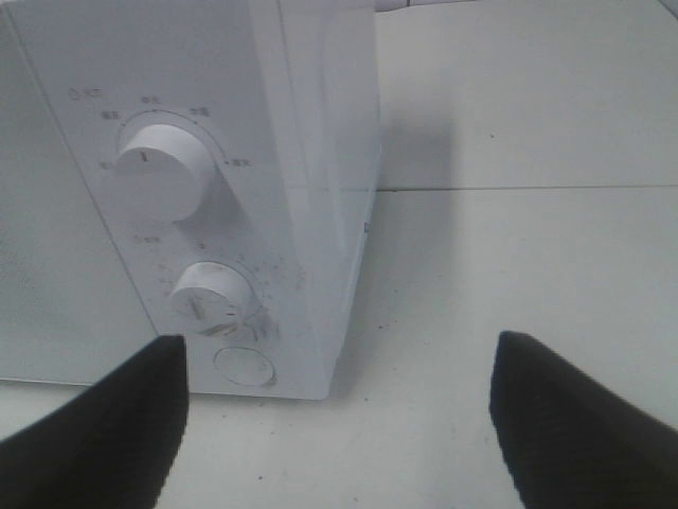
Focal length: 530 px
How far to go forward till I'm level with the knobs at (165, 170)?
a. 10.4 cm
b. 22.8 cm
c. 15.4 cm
a

